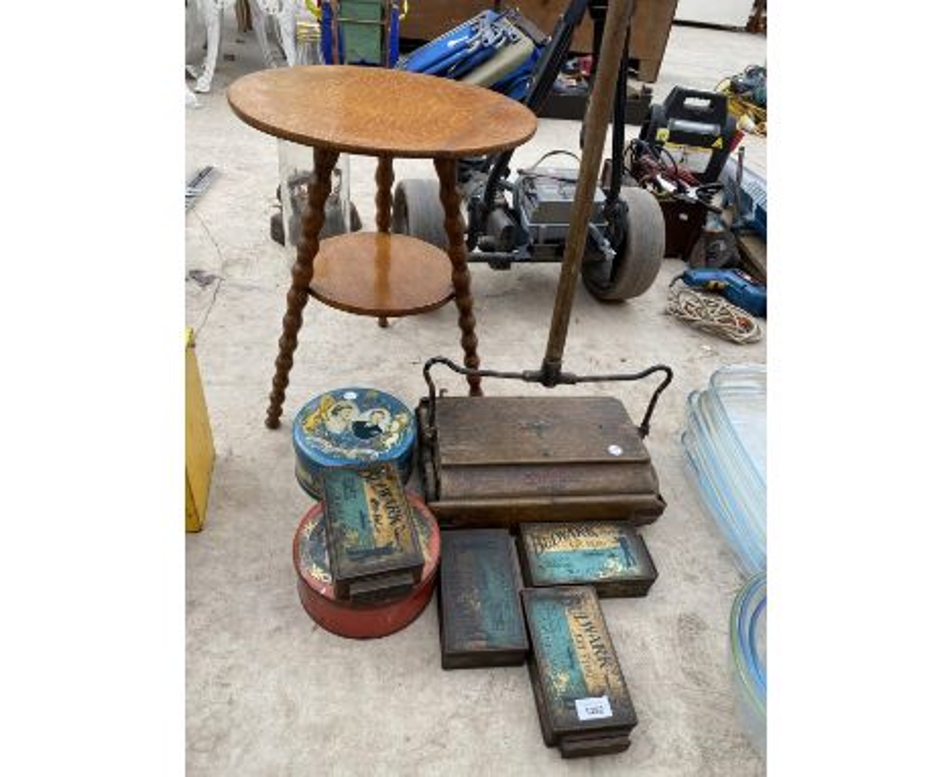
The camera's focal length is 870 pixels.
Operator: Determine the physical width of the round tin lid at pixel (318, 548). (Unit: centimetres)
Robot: 18.8 cm
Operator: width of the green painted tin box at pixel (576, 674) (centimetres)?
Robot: 10.8 cm
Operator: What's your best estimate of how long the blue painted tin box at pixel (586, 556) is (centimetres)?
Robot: 19.5 cm
